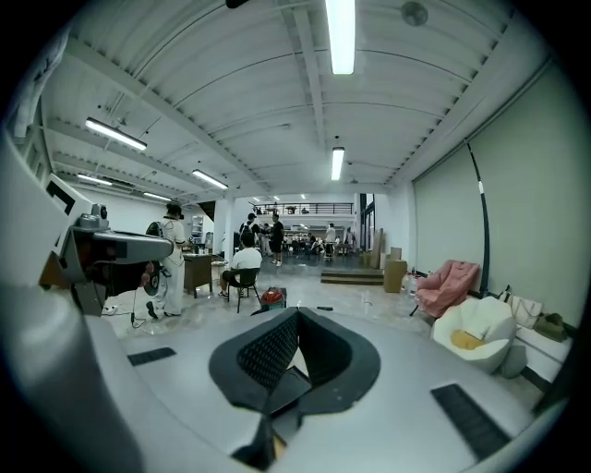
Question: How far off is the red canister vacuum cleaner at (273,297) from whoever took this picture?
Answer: around 1610 mm

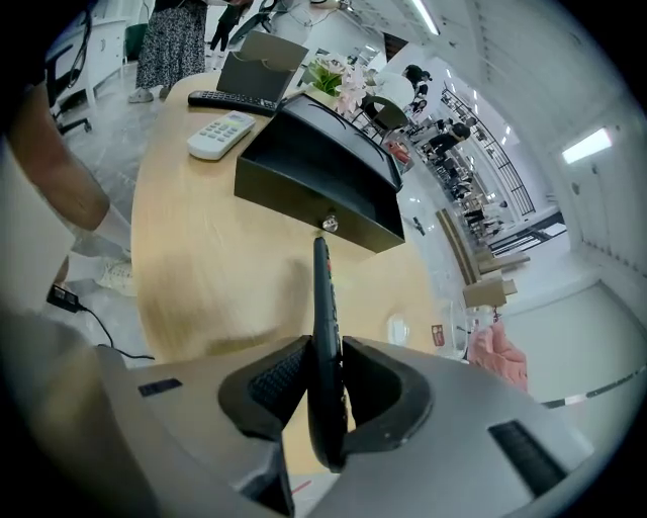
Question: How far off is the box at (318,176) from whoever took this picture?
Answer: around 236 mm

